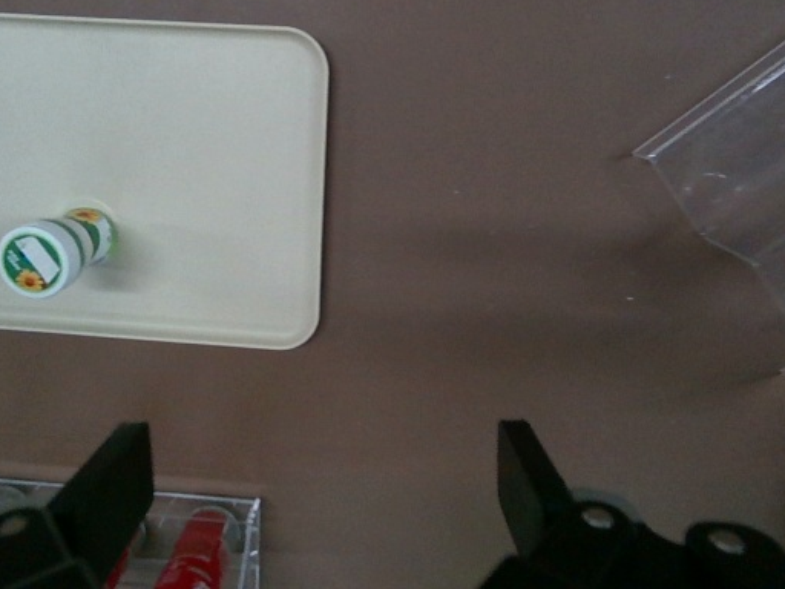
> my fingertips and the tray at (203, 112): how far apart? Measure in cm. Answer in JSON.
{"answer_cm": 37.8}
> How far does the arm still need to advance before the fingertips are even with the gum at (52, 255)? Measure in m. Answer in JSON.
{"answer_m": 0.273}
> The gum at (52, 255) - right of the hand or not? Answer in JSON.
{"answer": false}
